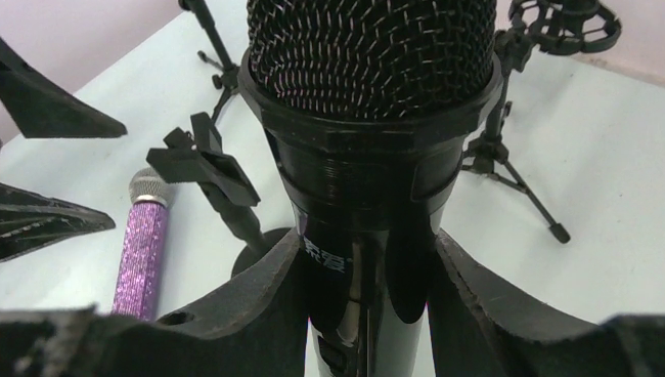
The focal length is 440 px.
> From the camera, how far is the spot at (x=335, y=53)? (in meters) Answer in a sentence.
The spot at (x=335, y=53) appears at a camera distance of 0.071 m.
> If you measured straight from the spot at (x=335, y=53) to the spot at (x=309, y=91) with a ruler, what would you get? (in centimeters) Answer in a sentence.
A straight line from the spot at (x=335, y=53) to the spot at (x=309, y=91) would be 0.8 cm long.
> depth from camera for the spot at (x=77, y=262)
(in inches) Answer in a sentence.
In camera coordinates, the spot at (x=77, y=262) has a depth of 21.6 in.
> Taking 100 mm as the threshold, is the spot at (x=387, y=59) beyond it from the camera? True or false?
false
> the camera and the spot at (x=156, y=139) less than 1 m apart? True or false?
true
